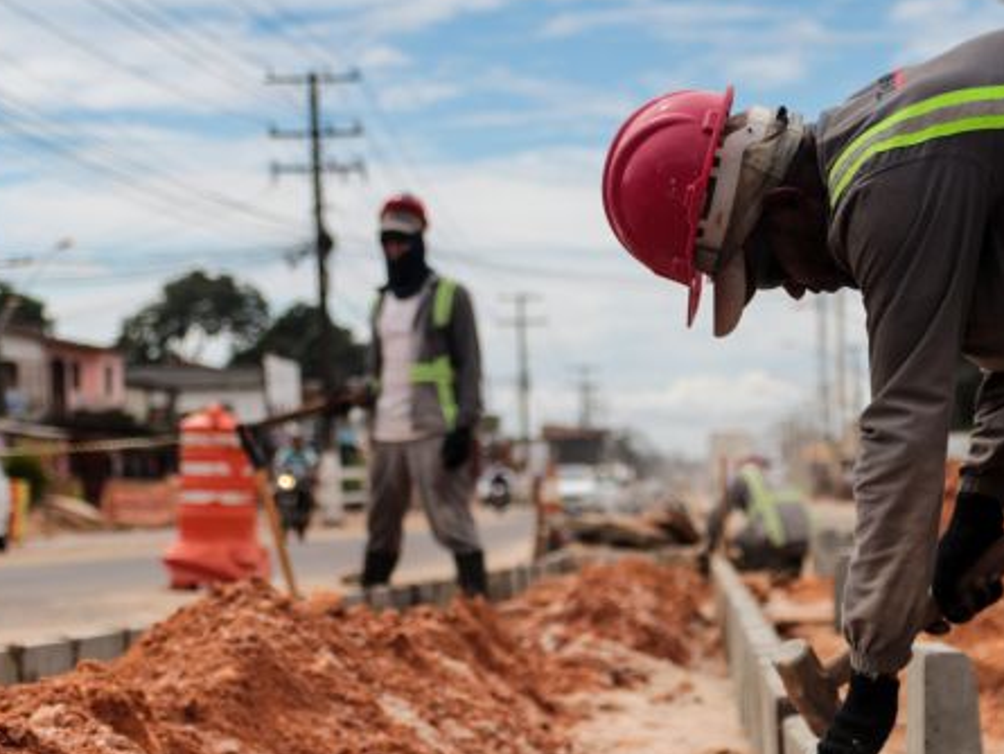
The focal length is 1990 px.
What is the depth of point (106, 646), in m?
7.61
